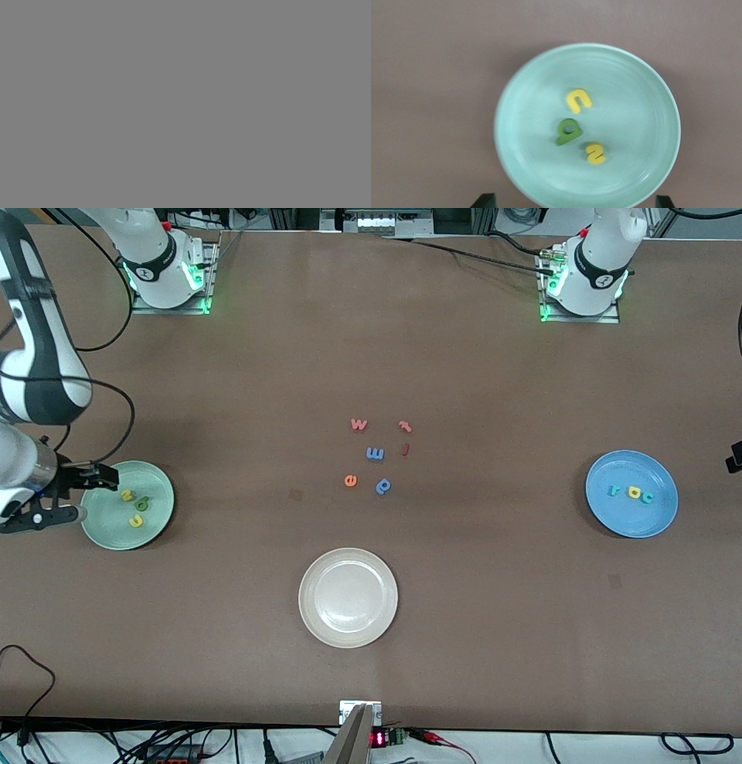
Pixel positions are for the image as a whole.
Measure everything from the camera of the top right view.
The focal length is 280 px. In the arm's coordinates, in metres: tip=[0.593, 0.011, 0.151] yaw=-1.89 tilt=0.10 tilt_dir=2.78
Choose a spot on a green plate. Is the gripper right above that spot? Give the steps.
Green plate: pixel (651, 172)
Where the gripper would land: (585, 126)
Offset right in the picture ≈ 0.074 m
Offset up in the picture ≈ -0.053 m
Picture right, in the arm's axes = (cos(yaw), sin(yaw)) = (cos(-1.89), sin(-1.89)) = (-0.314, -0.949)
Picture up, in the arm's axes = (-sin(yaw), cos(yaw)) = (0.949, -0.314)
Move = offset right · picture right + offset up · picture up = 0.074 · (-0.314, -0.949) + (-0.053) · (0.949, -0.314) = (-0.074, -0.054) m
Goal = tip + move = (0.593, 0.011) + (-0.074, -0.054) = (0.519, -0.043) m
Distance to move = √((-0.074)² + (-0.054)²) = 0.092 m
Lined up (within 0.02 m)? 0.092 ≥ 0.02, so no
